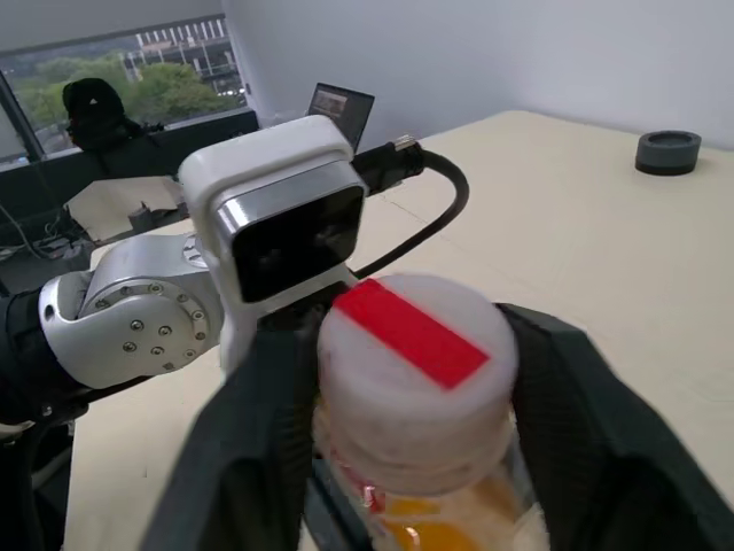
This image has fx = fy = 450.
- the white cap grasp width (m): 0.035
